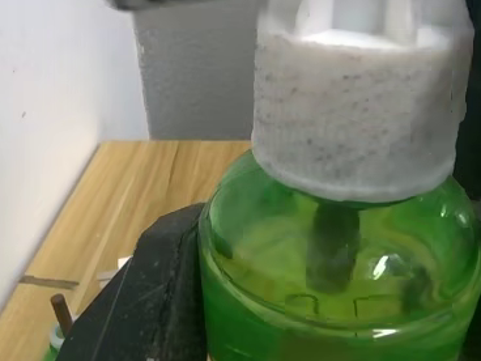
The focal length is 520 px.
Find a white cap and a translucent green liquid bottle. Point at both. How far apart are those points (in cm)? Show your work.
White cap: at (367, 37), depth ≈ 5.5 cm
Translucent green liquid bottle: at (339, 302), depth ≈ 6.4 cm
Offset in the image plane ≈ 3.0 cm
Depth offset = 6.4 - 5.5 = 0.9 cm
Total distance = sqrt(offset in the image plane^2 + depth offset^2) = sqrt(3.0^2 + 0.9^2) = 3.1 cm
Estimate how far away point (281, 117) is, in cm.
6.0
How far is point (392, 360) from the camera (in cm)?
6.7
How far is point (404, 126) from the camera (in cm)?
5.7
